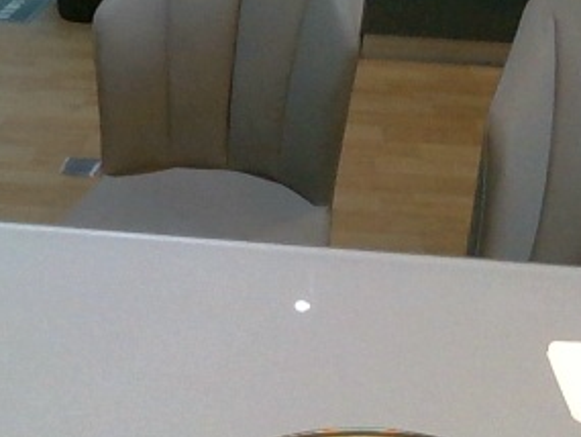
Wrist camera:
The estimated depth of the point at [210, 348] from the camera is 0.7 metres.
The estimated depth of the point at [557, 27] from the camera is 1.1 metres.
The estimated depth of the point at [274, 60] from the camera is 1.4 metres.
